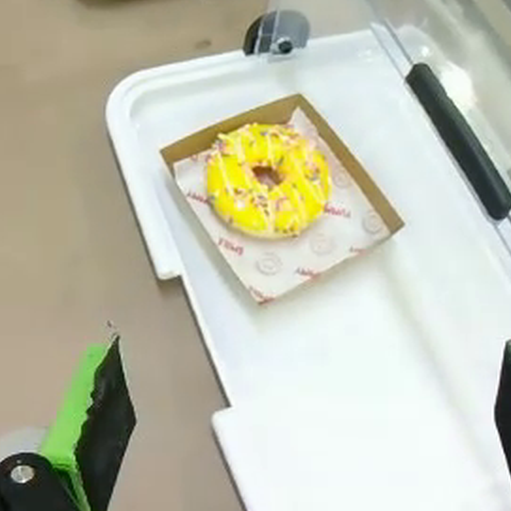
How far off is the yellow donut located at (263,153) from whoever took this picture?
20.1 inches

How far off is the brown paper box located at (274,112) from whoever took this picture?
21.3 inches

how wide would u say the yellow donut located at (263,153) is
3.5 inches

